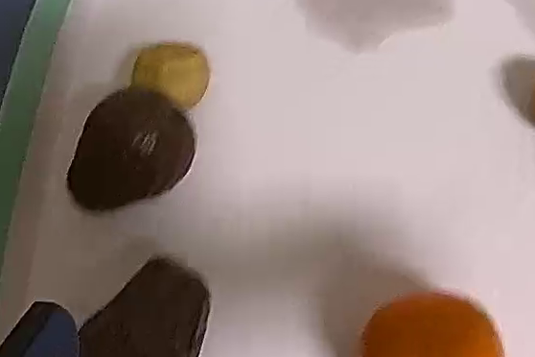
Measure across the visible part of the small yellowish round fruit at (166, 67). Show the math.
Actual size ≈ 2.7 cm
Edge pixels: (136, 54), (208, 85)
Size in pixels = √((208 − 136)² + (85 − 54)²) = 78 px
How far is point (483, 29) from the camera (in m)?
0.208
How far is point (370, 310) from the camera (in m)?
0.171
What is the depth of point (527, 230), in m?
0.177
